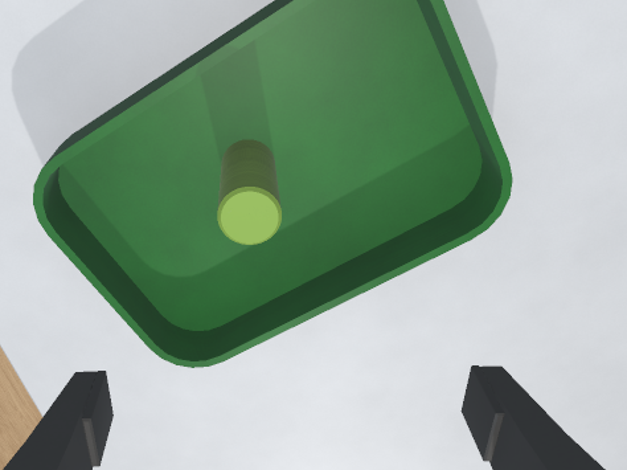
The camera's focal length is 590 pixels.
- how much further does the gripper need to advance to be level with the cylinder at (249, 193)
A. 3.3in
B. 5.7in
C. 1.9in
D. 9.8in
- A. 3.3in
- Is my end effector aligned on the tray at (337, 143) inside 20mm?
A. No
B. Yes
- A. No
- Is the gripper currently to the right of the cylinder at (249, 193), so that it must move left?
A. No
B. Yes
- B. Yes
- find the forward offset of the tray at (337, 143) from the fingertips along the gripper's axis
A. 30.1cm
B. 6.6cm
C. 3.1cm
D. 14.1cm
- D. 14.1cm
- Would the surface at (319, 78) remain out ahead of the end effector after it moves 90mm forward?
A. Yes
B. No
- A. Yes
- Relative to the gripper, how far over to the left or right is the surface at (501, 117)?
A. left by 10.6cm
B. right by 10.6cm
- B. right by 10.6cm
